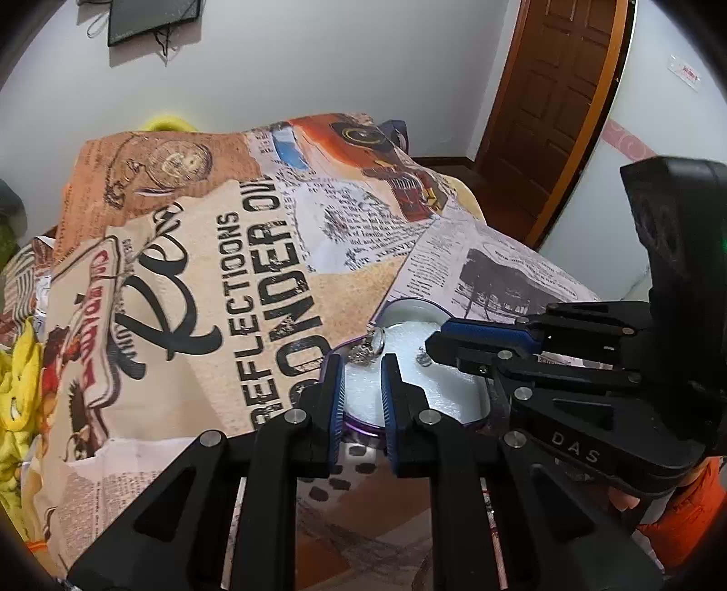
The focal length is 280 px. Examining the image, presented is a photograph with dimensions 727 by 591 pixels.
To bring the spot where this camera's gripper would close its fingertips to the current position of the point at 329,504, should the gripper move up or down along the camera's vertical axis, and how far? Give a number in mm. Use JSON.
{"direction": "down", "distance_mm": 81}

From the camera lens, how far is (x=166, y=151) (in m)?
0.364

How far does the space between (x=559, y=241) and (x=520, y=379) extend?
4.130 ft

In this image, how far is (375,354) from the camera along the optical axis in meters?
0.168

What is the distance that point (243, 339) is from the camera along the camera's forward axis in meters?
0.190

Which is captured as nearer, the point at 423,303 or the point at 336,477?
the point at 336,477

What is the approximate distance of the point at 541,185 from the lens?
4.910ft

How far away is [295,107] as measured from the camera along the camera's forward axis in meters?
1.107

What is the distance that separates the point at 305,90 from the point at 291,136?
2.576 feet

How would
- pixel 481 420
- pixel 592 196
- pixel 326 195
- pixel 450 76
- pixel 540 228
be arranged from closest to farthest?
pixel 481 420
pixel 326 195
pixel 592 196
pixel 540 228
pixel 450 76

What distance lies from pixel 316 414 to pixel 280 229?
8.42 inches

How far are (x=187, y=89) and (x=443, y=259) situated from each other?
49.72 inches

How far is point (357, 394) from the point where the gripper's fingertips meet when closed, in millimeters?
33

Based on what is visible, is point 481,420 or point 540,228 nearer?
point 481,420

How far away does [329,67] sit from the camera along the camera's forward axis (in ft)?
3.334

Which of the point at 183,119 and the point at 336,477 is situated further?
the point at 183,119

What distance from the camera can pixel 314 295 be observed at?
0.218m

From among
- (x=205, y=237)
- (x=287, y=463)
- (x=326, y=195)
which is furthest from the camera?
(x=326, y=195)

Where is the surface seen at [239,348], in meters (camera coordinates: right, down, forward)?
(-0.089, 0.040, 0.184)

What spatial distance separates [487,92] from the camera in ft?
4.992

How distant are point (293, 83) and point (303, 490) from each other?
1428 millimetres

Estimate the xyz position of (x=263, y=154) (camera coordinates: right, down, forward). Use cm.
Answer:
(-22.0, -30.2, 52.7)

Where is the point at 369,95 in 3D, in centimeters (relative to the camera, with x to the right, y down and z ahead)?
(2.6, -106.9, 123.7)

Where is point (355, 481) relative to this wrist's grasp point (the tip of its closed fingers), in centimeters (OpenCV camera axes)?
(-0.5, 7.2, 0.3)

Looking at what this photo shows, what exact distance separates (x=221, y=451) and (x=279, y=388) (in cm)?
11.5

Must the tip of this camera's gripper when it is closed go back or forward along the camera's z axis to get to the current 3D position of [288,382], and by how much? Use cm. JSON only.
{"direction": "forward", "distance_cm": 4.6}

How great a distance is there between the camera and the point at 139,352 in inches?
5.76
